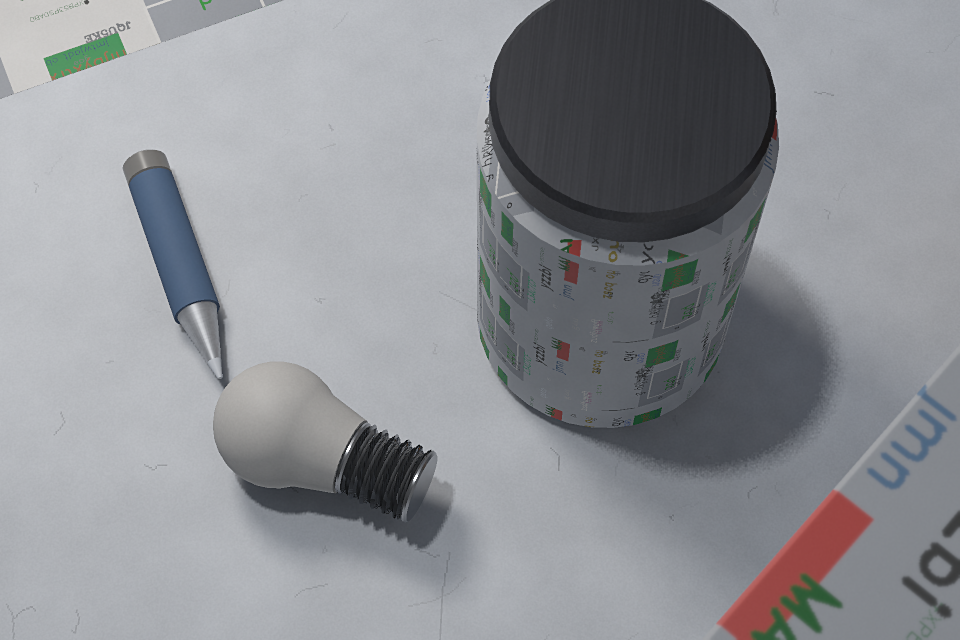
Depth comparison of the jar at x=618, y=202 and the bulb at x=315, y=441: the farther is the bulb.
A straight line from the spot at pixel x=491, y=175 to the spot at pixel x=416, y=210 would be 14 centimetres long.
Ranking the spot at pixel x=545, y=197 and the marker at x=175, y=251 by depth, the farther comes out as the marker at x=175, y=251.
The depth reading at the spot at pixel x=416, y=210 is 63 centimetres.
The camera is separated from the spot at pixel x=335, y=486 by 56 centimetres.
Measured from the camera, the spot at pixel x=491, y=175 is 49 centimetres away.
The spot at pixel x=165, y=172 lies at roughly 62 centimetres from the camera.
